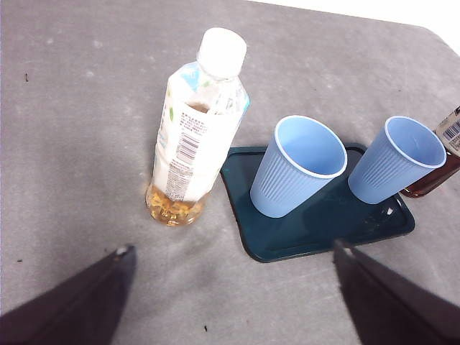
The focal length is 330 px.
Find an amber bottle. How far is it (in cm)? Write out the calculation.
Location: (195, 147)
Edge pixels: (162, 112), (231, 141)
Apparent size = sqrt((231 - 162)^2 + (141 - 112)^2) = 75 px
Real size ≈ 5.9 cm
Depth = focal length * real size / apparent size = 330 * 5.9 / 75 = 26.0 cm
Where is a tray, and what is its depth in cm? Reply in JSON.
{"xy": [316, 229], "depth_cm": 40.7}
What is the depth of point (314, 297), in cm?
35.8
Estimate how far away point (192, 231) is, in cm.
35.9
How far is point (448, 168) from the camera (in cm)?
44.7
